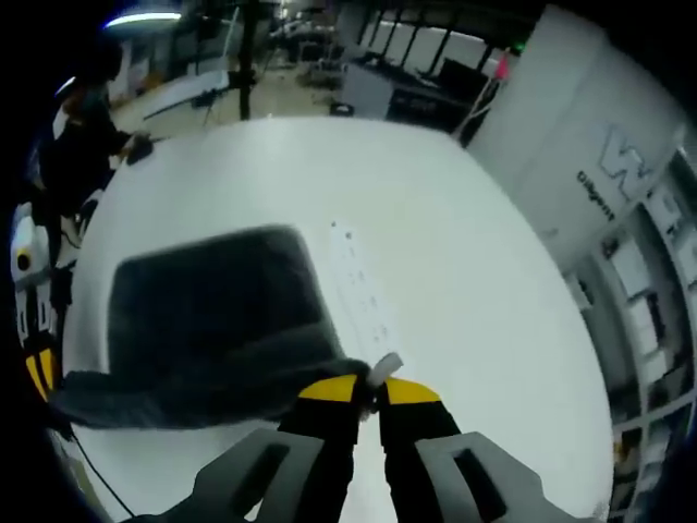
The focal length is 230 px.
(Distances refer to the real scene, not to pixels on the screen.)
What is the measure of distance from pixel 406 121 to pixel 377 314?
2359 mm

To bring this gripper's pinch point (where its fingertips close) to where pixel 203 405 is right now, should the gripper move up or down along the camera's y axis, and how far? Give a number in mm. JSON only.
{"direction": "down", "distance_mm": 86}

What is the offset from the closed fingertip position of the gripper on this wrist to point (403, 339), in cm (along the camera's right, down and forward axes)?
(4.4, 3.5, 16.8)

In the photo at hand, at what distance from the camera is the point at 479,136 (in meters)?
2.14

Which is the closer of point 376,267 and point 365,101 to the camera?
point 376,267

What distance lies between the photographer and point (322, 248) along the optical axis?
0.34 meters

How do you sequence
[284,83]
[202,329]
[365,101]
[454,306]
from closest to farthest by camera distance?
[202,329] < [454,306] < [365,101] < [284,83]

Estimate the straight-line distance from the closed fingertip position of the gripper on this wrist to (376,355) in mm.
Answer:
156

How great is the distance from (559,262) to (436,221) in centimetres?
238.4

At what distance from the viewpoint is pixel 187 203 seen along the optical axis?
0.32 metres

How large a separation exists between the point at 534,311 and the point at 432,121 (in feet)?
8.00

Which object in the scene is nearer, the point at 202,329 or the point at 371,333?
the point at 202,329

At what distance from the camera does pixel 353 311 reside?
0.986 feet

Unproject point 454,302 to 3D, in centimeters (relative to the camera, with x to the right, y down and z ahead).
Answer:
(14.9, 4.9, 34.9)

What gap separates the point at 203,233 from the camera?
30.3 centimetres

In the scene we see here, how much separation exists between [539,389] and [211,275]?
56.9 cm

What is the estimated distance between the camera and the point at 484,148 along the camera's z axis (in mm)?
2166

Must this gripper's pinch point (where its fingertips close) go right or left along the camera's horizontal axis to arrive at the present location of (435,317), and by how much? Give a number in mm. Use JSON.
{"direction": "right", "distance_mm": 96}

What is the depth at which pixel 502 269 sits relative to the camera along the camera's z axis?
0.43 metres

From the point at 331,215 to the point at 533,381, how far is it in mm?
478

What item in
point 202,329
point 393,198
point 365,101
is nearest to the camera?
point 202,329

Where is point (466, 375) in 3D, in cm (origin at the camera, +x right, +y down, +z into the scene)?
(15.1, 15.0, 28.6)

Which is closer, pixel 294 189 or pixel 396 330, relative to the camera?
pixel 396 330

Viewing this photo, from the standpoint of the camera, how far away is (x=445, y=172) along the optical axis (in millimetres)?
583

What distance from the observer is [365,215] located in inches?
15.81

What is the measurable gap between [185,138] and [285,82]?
13.796 feet

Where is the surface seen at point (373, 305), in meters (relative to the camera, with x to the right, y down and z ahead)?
(0.015, 0.046, 0.312)
